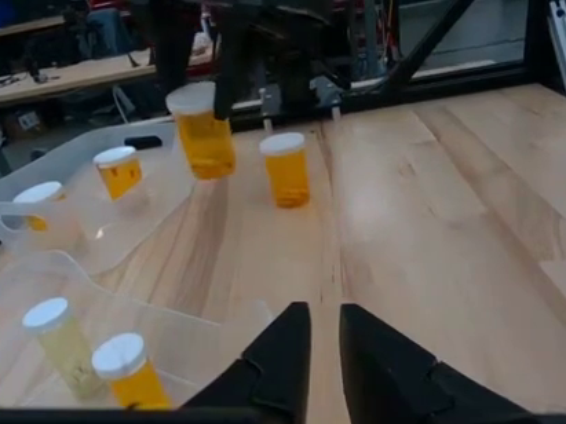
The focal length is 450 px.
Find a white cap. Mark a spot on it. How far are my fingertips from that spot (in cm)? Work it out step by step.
Where the fingertips would meet: at (332, 329), depth ≈ 11.0 cm
White cap: at (117, 357), depth ≈ 22.0 cm
Forward = object depth - fingertip depth = 22.0 - 11.0 = 11.0 cm
Right of the fingertips ≈ -9.6 cm
Down from the fingertips ≈ 3.3 cm
Straight-line distance = √(forward² + right² + down²) = √(11.0² + (-9.6)² + 3.3²) = 15.0 cm
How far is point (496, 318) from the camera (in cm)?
28.9
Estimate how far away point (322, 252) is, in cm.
38.7
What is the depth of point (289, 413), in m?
0.061
